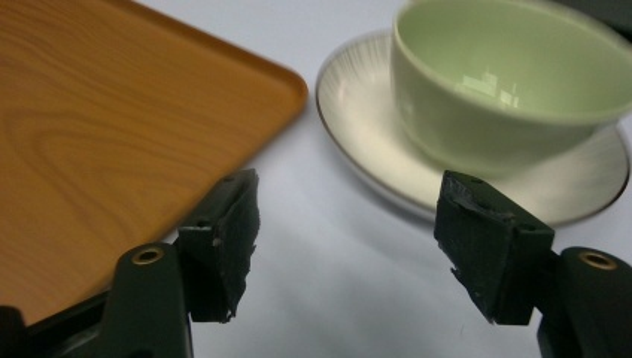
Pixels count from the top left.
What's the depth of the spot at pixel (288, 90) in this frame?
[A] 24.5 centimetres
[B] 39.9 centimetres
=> A
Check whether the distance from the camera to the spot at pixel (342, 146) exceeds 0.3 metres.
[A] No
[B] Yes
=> A
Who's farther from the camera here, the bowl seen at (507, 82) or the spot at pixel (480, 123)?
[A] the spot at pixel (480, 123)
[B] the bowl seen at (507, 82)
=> B
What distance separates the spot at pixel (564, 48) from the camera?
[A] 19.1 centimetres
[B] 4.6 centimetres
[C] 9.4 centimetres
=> A
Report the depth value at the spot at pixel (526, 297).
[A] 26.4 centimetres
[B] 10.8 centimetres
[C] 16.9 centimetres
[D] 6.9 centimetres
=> D
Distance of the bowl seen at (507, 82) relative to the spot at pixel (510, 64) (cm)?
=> 1.1 centimetres
